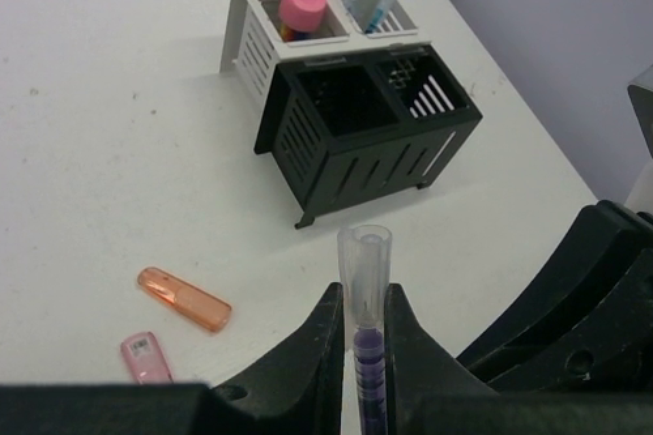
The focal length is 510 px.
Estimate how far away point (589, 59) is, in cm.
74.9
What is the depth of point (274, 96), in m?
0.489
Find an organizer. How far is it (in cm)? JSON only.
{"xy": [349, 137], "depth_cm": 44.6}
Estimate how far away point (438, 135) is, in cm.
51.3
